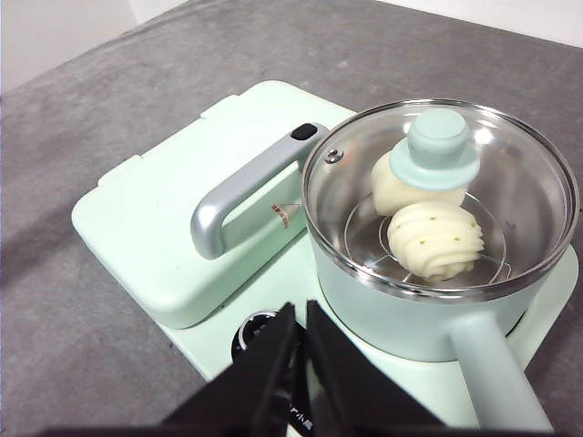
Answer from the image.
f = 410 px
From where the camera stands, is the silver bar handle at (241, 188) or the ribbed bun at (434, 239) closer? Reply in plain English. -> It's the ribbed bun.
Nearer to camera: the small steamer at (429, 313), or the surface at (234, 228)? Reply in plain English. -> The small steamer at (429, 313), I think.
Estimate how far from the lens the surface at (429, 65) is. [centimeters] Reply in plain English. -> Around 58.5 centimetres.
Tell me whether the surface at (330, 248) is closer to the camera than the surface at (198, 318). True or false? -> true
Tell me the distance from the viewpoint to the flat green griddle cover at (156, 228). [centimeters] Reply in plain English. -> Estimated at 32.4 centimetres.
How far away does the smooth bun at (394, 189) sit from the point where this was shot? [centimeters] Reply in plain English. -> Close to 28.4 centimetres.
Of the surface at (347, 412) and the surface at (271, 148), which one is farther from the camera? Reply in plain English. -> The surface at (271, 148) is more distant.
